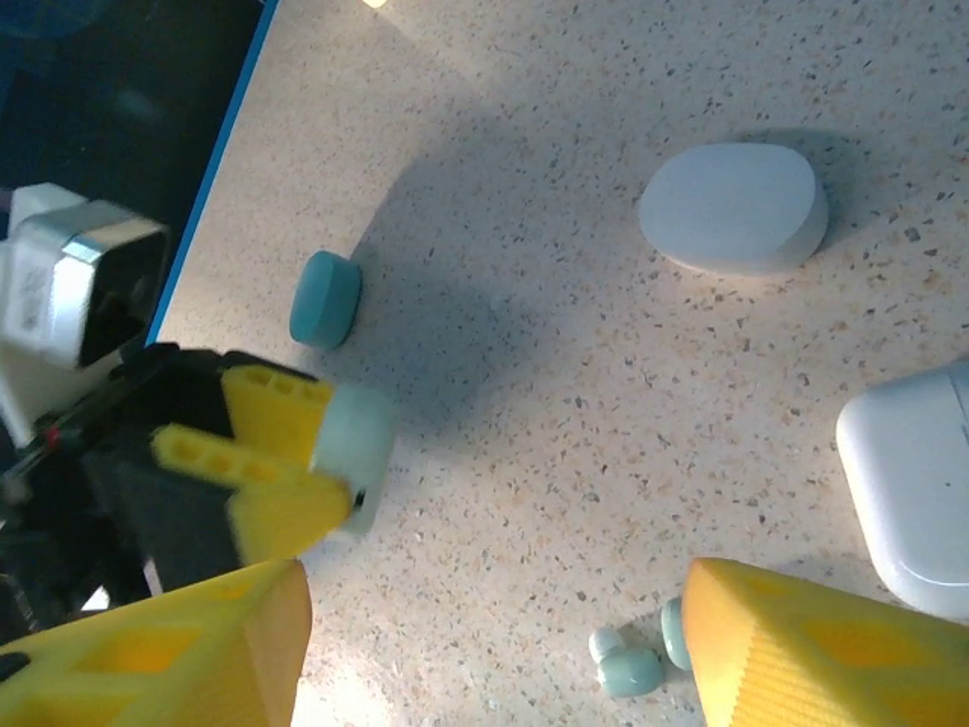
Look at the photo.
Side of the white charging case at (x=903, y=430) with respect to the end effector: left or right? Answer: Right.
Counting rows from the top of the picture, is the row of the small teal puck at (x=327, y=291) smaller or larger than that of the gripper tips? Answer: Smaller.
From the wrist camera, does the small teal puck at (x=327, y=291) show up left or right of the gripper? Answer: Left.
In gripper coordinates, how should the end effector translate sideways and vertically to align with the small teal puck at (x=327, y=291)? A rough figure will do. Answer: 10 centimetres to the left and 4 centimetres down.
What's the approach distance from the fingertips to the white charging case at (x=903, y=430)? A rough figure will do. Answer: About 6 centimetres.
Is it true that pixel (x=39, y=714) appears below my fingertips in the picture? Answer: Yes.
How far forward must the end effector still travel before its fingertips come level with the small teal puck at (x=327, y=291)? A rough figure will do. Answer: About 27 centimetres.
